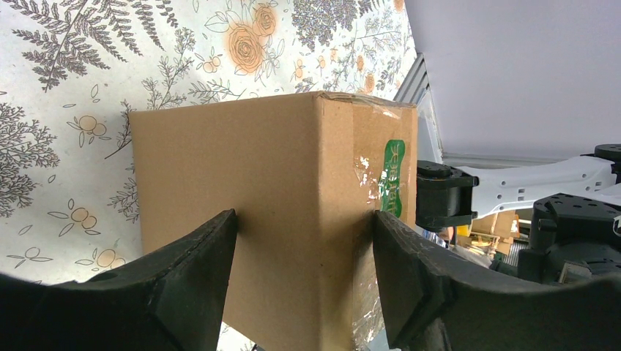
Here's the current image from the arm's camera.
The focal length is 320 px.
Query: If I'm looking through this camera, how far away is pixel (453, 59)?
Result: 0.623m
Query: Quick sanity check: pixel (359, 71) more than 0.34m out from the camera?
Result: Yes
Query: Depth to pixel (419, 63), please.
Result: 0.635m
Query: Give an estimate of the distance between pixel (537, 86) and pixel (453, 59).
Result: 0.162m
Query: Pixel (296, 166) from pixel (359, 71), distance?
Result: 0.382m
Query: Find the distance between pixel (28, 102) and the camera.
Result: 0.182m
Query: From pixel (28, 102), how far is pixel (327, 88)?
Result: 0.298m
